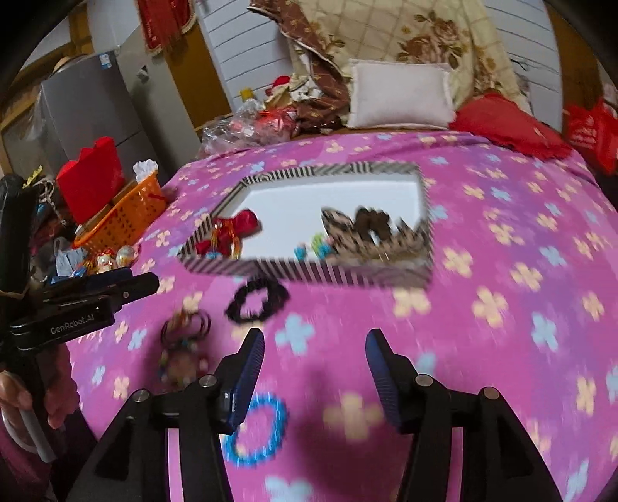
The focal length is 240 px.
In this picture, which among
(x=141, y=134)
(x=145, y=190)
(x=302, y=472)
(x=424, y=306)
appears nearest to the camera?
(x=302, y=472)

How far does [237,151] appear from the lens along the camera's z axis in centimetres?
78.5

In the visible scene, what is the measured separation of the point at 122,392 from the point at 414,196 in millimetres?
498

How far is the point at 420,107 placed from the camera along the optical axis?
0.620 m

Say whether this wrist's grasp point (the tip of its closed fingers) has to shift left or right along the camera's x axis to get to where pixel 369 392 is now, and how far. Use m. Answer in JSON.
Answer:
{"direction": "right", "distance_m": 0.044}

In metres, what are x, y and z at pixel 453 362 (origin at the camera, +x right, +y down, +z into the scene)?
(0.117, 0.072, 0.161)

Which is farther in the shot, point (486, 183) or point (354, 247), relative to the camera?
point (486, 183)

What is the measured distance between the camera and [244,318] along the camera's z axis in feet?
0.787

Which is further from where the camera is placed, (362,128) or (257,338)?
(362,128)

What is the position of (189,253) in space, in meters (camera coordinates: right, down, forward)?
(-0.186, -0.033, 0.331)

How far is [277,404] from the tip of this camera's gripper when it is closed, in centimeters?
9.0

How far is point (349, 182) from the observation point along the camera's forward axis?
15.16 inches

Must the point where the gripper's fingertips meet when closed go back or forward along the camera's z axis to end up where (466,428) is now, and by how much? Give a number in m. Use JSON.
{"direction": "back", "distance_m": 0.073}

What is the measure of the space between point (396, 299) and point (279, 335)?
4.65 inches

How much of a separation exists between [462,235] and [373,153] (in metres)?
0.276

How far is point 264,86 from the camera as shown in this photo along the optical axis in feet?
3.039

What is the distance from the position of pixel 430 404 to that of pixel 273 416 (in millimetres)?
150

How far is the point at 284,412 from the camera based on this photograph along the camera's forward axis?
17.1 cm

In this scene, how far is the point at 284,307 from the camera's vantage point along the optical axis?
24.7 cm

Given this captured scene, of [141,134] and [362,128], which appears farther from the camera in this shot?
[141,134]

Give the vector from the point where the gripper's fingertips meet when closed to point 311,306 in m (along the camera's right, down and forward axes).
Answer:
(0.000, -0.004, 0.110)

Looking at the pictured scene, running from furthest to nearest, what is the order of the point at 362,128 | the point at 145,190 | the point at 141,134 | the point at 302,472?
the point at 141,134, the point at 362,128, the point at 145,190, the point at 302,472

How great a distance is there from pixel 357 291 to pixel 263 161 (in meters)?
0.521

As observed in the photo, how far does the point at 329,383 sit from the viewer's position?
0.593ft

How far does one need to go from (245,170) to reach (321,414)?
2.023ft

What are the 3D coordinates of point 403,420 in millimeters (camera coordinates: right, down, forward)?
(29, 46, 60)

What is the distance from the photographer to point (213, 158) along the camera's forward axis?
786 millimetres
